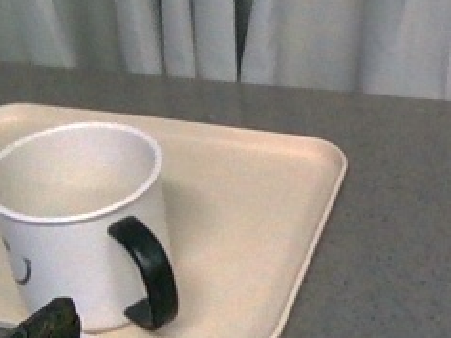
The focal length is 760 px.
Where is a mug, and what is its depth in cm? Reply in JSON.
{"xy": [71, 191], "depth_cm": 46.3}
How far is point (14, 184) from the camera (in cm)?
42.3
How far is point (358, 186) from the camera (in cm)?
55.2
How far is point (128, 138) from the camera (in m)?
0.447
